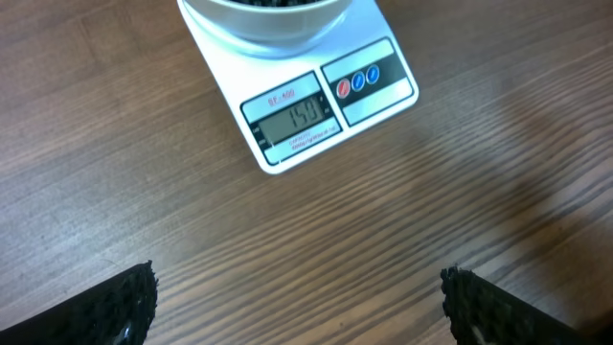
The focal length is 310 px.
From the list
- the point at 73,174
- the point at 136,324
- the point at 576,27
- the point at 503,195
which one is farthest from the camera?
the point at 576,27

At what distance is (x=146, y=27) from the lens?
10.40 inches

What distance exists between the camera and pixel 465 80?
0.293 metres

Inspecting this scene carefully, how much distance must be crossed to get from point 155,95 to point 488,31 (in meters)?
0.317

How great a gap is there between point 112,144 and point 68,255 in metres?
0.091

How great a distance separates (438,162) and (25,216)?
1.116ft

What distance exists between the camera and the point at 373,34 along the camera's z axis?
0.262 metres

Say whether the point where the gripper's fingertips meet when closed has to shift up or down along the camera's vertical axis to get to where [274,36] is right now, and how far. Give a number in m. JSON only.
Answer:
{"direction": "up", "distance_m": 0.125}

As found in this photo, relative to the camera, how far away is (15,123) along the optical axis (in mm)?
243

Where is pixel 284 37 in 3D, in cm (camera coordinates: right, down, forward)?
(-1.6, -9.2, 21.1)

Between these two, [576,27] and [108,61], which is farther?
[576,27]

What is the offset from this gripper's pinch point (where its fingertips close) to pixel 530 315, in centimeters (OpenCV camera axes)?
(5.0, -0.2, -2.8)

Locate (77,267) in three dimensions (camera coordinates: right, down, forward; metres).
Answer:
(-0.177, 0.072, 0.236)

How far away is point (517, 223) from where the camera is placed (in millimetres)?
283

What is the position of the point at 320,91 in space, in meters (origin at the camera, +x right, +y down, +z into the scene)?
(0.010, -0.067, 0.254)

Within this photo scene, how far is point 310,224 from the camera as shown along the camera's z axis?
26.1cm

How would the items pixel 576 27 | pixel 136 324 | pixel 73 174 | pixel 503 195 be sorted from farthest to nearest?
pixel 576 27 > pixel 503 195 > pixel 73 174 > pixel 136 324

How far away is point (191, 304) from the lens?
0.243 metres

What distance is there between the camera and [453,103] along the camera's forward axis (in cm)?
28.9

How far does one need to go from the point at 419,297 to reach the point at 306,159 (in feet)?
0.500

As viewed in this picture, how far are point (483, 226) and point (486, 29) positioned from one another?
19.2 centimetres

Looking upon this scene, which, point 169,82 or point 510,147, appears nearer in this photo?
point 169,82

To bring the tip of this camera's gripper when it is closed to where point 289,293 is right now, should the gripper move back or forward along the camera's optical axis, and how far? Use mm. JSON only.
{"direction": "forward", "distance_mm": 157}

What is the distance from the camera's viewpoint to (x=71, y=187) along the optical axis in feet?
0.795

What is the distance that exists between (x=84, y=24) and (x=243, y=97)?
15.3 cm

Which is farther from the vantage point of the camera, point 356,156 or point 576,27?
point 576,27

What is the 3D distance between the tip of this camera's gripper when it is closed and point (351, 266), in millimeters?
175
